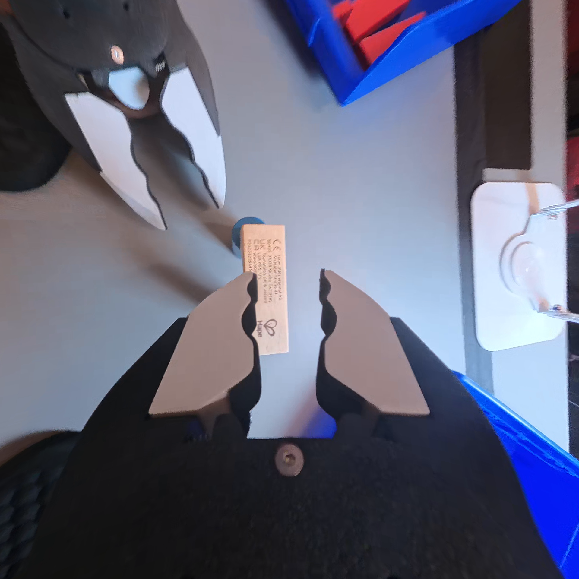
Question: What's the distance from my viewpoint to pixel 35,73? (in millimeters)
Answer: 133mm

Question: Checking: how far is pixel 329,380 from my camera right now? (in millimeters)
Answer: 70mm

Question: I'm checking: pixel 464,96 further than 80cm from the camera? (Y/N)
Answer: N

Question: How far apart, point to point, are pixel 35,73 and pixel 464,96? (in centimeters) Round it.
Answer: 42cm

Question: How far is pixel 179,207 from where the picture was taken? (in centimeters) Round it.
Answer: 24cm

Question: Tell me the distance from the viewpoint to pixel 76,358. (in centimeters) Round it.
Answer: 22cm

